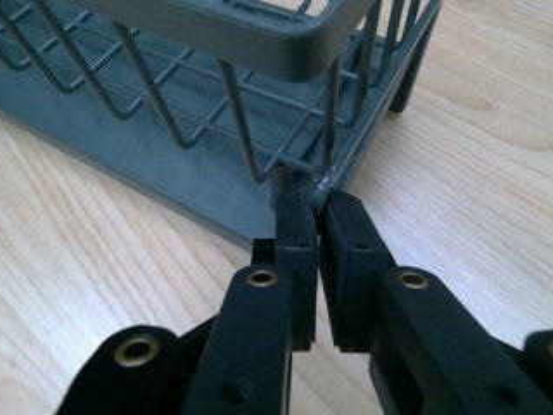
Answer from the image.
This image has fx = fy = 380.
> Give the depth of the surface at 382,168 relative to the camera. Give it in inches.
Depth: 6.4 in.
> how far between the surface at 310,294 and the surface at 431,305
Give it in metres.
Best guess: 0.025 m.
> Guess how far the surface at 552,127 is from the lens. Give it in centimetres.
Around 16.3 cm.
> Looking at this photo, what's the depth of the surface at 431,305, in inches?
Depth: 2.5 in.
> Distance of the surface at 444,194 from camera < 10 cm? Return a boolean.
False
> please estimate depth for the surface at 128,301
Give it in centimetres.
Looks like 14.7 cm.
